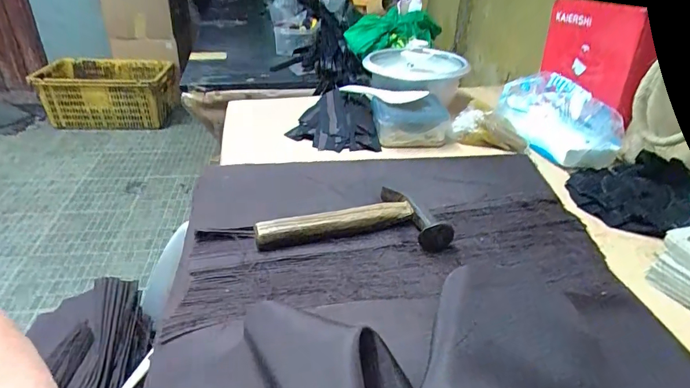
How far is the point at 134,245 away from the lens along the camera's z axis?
1799 mm

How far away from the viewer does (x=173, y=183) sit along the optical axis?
88.53 inches

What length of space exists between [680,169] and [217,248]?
0.629 meters

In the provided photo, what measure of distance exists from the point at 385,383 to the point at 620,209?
0.529 meters

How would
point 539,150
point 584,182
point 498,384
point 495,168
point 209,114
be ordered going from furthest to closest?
point 209,114
point 539,150
point 584,182
point 495,168
point 498,384

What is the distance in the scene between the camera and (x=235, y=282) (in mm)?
416

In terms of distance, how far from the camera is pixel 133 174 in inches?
94.11

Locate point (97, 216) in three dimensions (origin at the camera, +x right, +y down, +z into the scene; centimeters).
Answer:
(-115.0, 10.6, 200.5)

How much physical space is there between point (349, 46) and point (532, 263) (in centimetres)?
95.8

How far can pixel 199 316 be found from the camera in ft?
1.225

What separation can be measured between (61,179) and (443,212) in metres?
2.409

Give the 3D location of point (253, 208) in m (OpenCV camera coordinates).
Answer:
(-0.123, 0.019, 0.577)

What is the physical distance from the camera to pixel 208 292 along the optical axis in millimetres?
402

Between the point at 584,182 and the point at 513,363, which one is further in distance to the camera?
the point at 584,182

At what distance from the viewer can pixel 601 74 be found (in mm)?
820

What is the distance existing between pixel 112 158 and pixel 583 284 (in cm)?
273.5

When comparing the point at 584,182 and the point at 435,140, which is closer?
the point at 584,182

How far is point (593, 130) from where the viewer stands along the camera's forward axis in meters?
0.689

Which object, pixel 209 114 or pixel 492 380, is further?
pixel 209 114

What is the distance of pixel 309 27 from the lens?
1.379 meters

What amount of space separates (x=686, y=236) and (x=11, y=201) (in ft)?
8.645

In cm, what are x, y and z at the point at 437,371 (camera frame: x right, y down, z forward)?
(5.8, 11.0, 26.8)

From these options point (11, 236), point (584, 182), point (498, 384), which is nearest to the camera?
point (498, 384)
